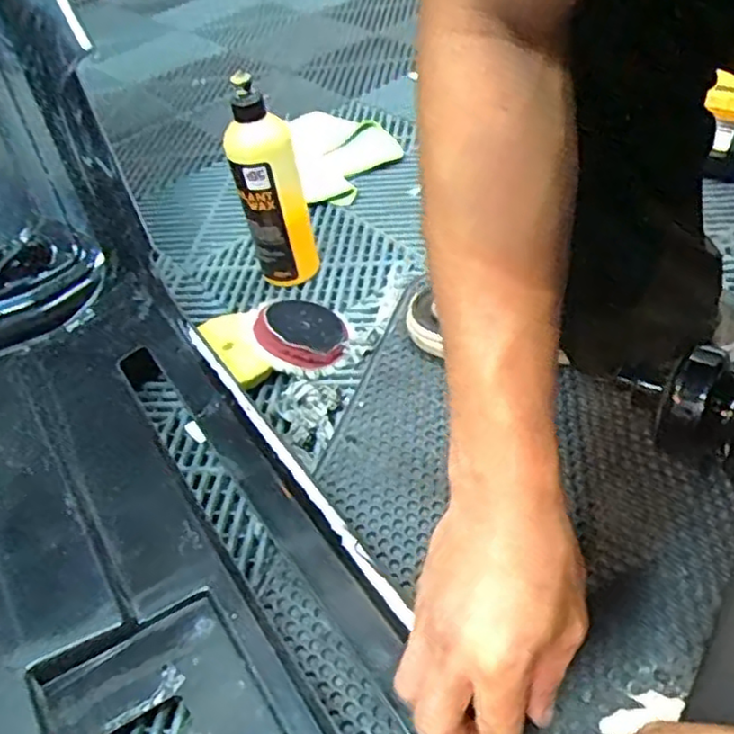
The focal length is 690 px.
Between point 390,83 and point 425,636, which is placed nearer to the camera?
point 425,636

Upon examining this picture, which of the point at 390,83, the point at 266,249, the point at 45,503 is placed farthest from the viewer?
the point at 390,83

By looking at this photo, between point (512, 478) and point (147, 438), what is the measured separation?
0.368 meters

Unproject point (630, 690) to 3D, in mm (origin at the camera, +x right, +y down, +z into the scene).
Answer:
(155, 190, 402)

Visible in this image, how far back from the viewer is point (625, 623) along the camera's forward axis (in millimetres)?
438

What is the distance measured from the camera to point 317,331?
2.136ft

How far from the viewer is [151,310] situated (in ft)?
2.243

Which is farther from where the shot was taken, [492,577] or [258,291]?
[258,291]

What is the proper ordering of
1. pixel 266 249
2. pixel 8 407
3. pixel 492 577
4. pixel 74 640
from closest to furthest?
1. pixel 492 577
2. pixel 74 640
3. pixel 8 407
4. pixel 266 249

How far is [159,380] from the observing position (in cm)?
64.9

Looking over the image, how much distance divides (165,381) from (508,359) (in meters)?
0.406

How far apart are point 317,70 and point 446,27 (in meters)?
0.894

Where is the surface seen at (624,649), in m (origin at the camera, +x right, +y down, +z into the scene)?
(0.159, 0.174, 0.421)

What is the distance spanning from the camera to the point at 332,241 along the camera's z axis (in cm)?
78.5

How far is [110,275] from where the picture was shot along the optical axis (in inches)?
29.34

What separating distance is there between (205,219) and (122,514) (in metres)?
0.435

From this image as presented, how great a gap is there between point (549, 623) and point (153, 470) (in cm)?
36.1

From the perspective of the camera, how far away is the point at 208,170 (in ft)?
3.086

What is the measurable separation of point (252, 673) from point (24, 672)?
139mm

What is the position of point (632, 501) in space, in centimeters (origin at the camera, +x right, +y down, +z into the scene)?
(19.2, 9.7, 49.7)

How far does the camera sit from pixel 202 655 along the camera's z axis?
445mm

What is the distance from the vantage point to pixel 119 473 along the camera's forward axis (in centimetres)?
56.1

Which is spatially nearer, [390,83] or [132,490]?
[132,490]
